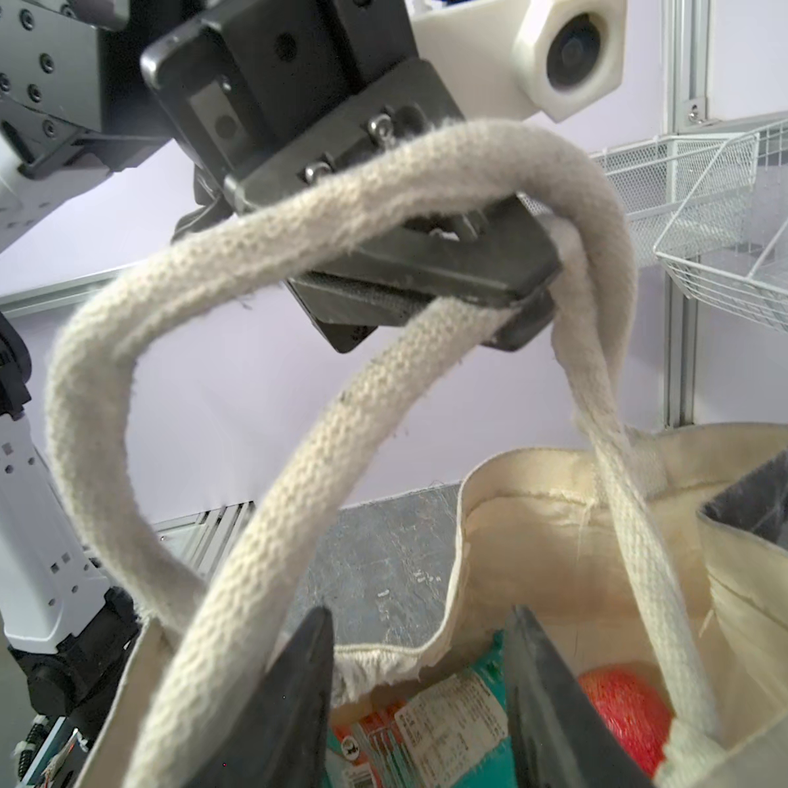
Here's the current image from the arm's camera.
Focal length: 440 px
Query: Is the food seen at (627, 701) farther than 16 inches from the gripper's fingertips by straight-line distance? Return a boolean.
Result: False
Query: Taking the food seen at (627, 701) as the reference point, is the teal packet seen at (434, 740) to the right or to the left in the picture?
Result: Left.
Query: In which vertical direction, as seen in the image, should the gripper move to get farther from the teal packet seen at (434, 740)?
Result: Up.
